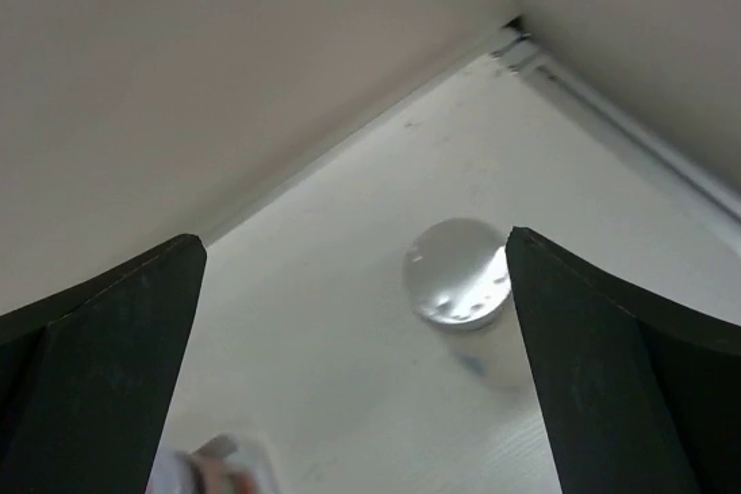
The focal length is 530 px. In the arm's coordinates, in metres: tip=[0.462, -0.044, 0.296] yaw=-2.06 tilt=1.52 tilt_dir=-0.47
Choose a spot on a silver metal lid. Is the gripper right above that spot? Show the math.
Silver metal lid: at (455, 270)
Spot straight below the gripper: (513, 432)
Gap right in the picture ≈ 0.003 m
Gap up in the picture ≈ 0.047 m
Picture right, in the arm's axes = (cos(yaw), sin(yaw)) = (cos(-2.06), sin(-2.06)) = (-0.470, -0.883)
Picture up, in the arm's axes = (-sin(yaw), cos(yaw)) = (0.883, -0.470)
Move = gap right × picture right + gap up × picture up = 0.003 × (-0.470, -0.883) + 0.047 × (0.883, -0.470) = (0.040, -0.025) m
New position = tip + move = (0.462, -0.044) + (0.040, -0.025) = (0.502, -0.069) m
Length of the move = √(0.040² + (-0.025)²) = 0.047 m
Lined up (within 0.02 m)? 0.047 ≥ 0.02, so no
